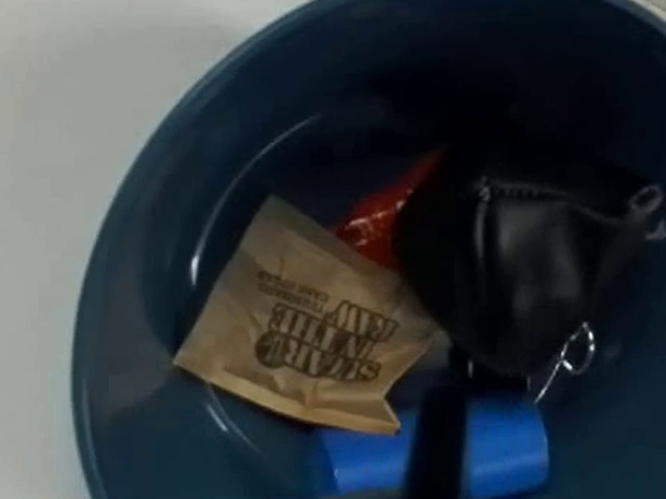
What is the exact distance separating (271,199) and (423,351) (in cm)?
5.9

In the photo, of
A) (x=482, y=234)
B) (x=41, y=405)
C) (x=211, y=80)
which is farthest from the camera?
(x=41, y=405)

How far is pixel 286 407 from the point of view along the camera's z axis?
289mm

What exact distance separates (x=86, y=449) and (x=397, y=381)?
0.105 metres

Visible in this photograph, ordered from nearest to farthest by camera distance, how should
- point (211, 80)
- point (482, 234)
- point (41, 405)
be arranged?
point (211, 80)
point (482, 234)
point (41, 405)

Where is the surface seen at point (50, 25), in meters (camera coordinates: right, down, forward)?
(-0.063, -0.051, 0.267)

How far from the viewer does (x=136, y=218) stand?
22.6 cm

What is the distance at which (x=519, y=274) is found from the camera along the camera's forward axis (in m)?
0.262

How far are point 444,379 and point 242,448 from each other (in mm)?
59

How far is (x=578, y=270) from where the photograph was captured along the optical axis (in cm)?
26.2

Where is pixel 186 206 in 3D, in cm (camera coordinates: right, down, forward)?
(-3.4, -1.0, 26.7)

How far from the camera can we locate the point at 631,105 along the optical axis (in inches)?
10.43

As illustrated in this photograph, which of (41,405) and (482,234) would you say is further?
(41,405)

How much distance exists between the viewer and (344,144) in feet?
0.936

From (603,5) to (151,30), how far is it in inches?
4.29

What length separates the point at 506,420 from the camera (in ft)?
0.956

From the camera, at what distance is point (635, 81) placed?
10.09 inches

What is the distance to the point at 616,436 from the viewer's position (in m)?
0.303

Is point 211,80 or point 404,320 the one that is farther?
point 404,320

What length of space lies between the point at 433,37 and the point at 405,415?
0.108m

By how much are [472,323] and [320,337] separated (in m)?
0.041

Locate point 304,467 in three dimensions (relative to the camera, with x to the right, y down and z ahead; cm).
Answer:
(-0.7, 5.9, 29.7)

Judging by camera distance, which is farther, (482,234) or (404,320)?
(404,320)
